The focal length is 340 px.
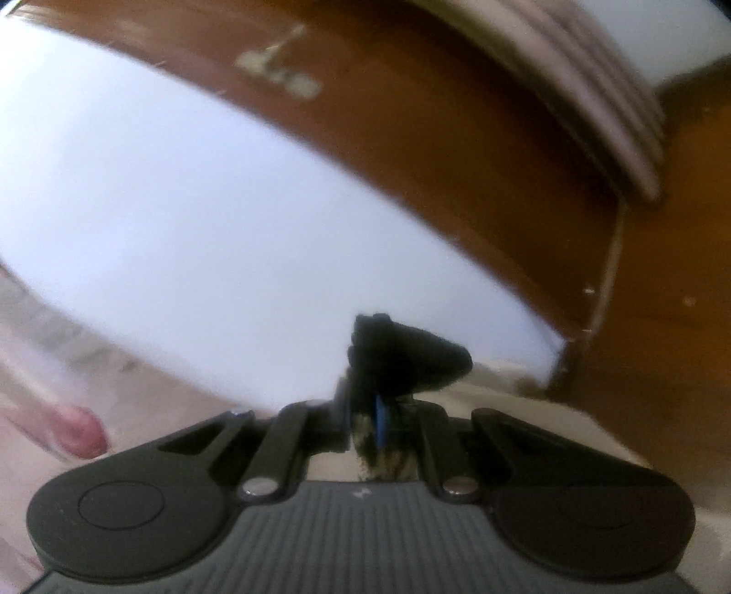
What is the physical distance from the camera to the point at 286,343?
557mm

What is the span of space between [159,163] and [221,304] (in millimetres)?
281

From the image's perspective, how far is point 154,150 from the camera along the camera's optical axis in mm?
466

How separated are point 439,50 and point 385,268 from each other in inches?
22.85

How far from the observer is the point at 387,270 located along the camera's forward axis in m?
0.618

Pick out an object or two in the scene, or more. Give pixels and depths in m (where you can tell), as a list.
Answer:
- white wall [183,220]: 0.494 m
- sweater [402,357]

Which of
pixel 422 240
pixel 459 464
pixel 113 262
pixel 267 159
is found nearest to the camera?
pixel 459 464

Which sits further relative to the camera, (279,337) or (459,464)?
(279,337)

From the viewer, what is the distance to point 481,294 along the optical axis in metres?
0.682

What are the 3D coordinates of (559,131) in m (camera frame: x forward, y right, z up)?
(0.724, 0.520, 0.490)

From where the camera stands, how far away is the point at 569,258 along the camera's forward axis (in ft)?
2.375

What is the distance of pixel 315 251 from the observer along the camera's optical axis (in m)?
0.573

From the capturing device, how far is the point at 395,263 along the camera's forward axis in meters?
0.624

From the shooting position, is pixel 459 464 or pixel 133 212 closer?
pixel 459 464

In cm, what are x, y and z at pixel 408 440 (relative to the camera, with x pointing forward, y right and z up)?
(8.7, 1.1, -3.5)

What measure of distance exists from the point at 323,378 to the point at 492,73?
2.689 feet

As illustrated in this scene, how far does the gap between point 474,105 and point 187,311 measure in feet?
2.440

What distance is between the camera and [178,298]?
19.44 inches
